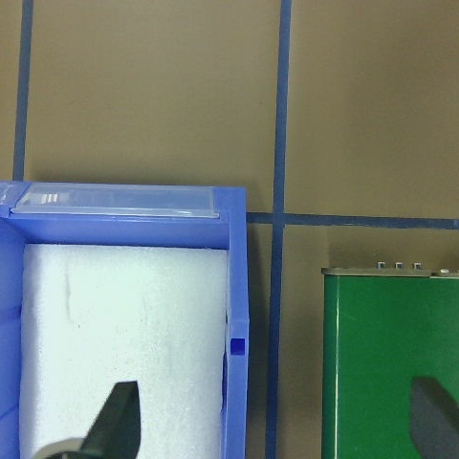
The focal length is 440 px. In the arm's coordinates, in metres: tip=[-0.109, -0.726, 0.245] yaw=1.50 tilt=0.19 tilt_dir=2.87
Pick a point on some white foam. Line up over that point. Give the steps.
White foam: pixel (112, 315)
Where the gripper would land: (252, 338)
Offset right in the image ≈ -0.112 m
Offset up in the image ≈ 0.004 m
Image right, in the arm's axes = (cos(yaw), sin(yaw)) = (cos(1.50), sin(1.50)) = (0.071, 0.997)
Image up, in the arm's axes = (-sin(yaw), cos(yaw)) = (-0.997, 0.071)
Move = offset right × image right + offset up × image up = -0.112 × (0.071, 0.997) + 0.004 × (-0.997, 0.071) = (-0.012, -0.111) m
Goal = tip + move = (-0.109, -0.726) + (-0.012, -0.111) = (-0.121, -0.837) m
Distance to move = √((-0.012)² + (-0.111)²) = 0.112 m
Lined up to begin with (within 0.02 m)? 0.112 ≥ 0.02, so no
